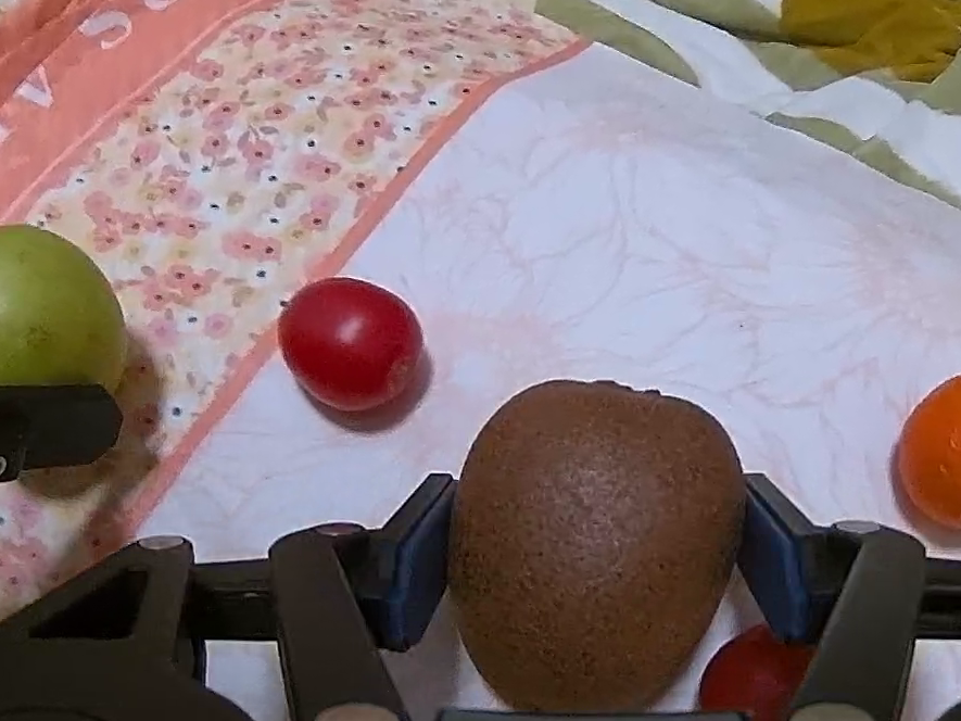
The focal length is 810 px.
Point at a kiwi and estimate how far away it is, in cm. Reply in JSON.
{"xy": [601, 501], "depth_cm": 11.9}
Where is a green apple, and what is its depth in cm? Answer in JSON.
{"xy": [15, 304], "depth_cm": 13.8}
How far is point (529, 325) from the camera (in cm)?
20.4
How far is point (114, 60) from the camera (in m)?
0.258
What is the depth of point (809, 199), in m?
0.237
